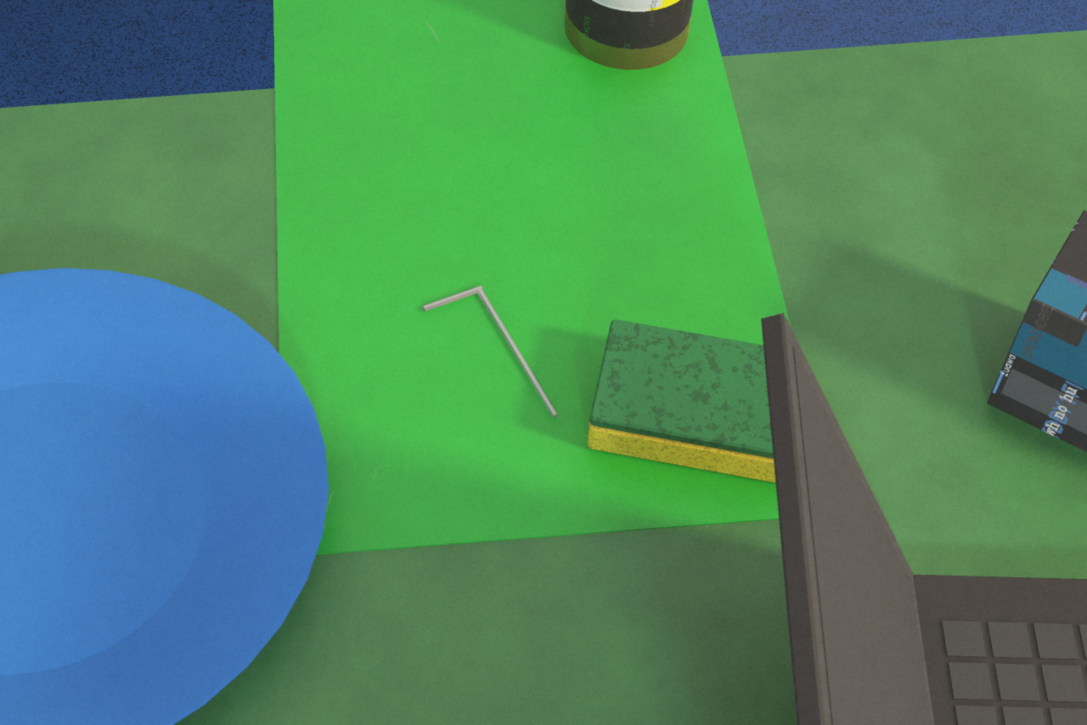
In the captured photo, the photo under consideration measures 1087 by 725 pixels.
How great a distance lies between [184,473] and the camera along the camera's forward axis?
2.350 feet

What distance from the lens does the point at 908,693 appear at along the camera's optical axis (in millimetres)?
604

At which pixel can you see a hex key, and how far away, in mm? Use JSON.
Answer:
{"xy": [505, 335], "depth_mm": 770}

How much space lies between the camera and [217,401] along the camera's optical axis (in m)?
0.732

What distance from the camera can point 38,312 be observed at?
75.4 centimetres

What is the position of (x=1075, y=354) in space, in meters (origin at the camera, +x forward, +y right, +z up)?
(0.706, 0.230, 0.003)

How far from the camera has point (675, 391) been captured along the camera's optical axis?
0.726m

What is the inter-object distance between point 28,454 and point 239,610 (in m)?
0.132

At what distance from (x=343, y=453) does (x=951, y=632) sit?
0.273m

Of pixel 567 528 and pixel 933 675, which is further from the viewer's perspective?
pixel 567 528

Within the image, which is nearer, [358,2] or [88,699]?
[88,699]

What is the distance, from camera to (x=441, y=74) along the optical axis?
880 millimetres

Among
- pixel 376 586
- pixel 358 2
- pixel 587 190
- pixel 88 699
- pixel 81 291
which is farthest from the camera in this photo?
pixel 358 2

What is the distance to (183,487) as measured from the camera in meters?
0.712

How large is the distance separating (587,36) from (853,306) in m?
0.214

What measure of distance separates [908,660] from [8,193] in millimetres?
493

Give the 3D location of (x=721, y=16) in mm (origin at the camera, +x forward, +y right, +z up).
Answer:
(1891, 206, 401)

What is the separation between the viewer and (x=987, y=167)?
85.3cm
